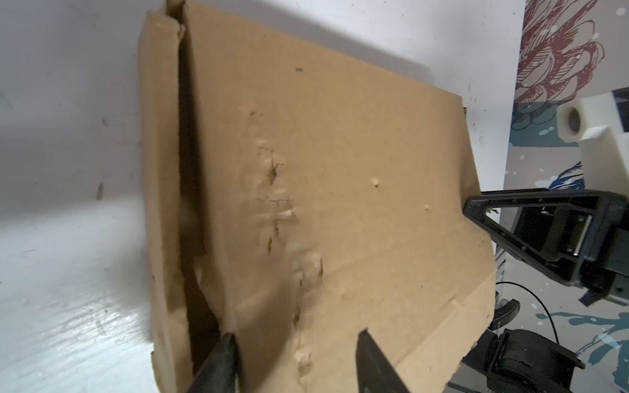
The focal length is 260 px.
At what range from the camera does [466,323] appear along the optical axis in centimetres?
22.6

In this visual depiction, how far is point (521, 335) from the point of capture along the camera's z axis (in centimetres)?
40.7

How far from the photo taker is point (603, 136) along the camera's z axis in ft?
0.727

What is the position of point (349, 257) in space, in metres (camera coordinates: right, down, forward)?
(0.016, 0.028, 0.132)

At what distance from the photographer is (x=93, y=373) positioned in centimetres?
13.7

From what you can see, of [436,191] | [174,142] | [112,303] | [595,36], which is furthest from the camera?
[595,36]

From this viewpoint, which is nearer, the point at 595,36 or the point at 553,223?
the point at 553,223

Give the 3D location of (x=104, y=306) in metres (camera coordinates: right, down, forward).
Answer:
(-0.113, 0.055, 0.135)

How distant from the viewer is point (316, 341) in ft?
0.365

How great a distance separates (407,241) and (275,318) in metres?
0.102

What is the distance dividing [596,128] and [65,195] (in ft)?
1.154

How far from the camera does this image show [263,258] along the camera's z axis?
0.100 meters

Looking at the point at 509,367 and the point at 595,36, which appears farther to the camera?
the point at 595,36

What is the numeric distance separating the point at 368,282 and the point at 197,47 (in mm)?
124

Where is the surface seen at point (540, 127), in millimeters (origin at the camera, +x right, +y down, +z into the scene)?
(468, -135, 587)

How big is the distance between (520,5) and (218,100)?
62.5 centimetres

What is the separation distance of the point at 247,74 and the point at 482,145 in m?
0.482

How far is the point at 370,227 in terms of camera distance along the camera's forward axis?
0.480ft

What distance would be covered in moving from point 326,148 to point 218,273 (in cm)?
7.3

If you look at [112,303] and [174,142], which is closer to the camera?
[174,142]

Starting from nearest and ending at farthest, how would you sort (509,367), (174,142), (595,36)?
(174,142), (509,367), (595,36)

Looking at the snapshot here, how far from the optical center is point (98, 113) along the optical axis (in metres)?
0.120

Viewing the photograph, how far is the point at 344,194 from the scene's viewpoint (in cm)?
13.5
